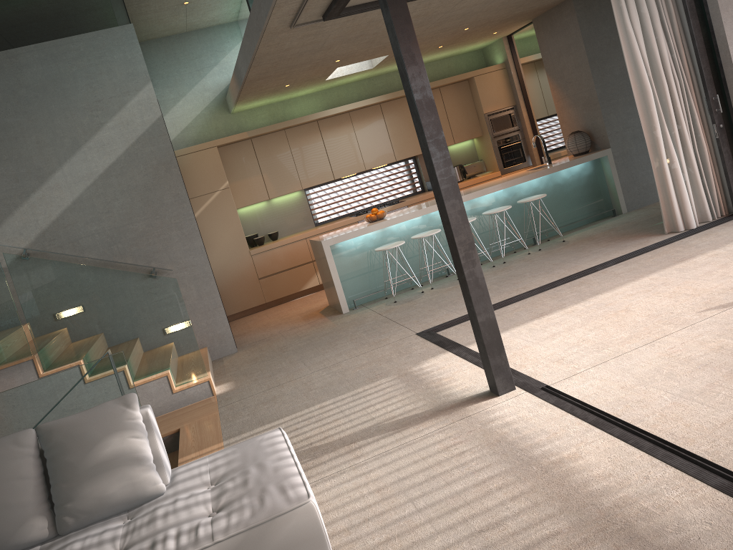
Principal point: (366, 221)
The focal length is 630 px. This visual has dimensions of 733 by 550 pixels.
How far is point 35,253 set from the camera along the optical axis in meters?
6.60

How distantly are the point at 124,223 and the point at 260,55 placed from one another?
92.3 inches

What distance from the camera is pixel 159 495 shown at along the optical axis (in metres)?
2.95

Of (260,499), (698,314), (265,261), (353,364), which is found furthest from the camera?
(265,261)

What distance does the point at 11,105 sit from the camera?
6537 millimetres

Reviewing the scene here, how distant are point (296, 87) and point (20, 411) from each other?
633 cm

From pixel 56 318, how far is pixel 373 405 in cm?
296

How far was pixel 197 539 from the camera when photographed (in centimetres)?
242

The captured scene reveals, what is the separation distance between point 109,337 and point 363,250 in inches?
125

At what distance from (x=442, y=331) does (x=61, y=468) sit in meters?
3.48

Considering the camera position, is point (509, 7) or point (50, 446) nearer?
point (50, 446)

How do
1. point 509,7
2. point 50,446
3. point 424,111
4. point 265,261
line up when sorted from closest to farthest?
point 50,446 → point 424,111 → point 509,7 → point 265,261

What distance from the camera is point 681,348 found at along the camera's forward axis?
12.7 feet

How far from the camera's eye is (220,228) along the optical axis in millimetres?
9095

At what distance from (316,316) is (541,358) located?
3.86m

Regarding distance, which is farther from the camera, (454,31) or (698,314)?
(454,31)

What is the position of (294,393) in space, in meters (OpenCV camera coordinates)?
(-0.58, 1.39, 5.12)

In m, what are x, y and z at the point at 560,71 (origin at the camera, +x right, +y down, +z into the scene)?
(2.76, -2.14, 8.97)

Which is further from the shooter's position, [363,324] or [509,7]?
[509,7]

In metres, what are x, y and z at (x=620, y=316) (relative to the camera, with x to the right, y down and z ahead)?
(1.89, 0.71, 4.72)

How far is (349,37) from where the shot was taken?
6734 mm

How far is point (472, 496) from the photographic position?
2907 millimetres

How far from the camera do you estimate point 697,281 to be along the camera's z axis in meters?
5.00
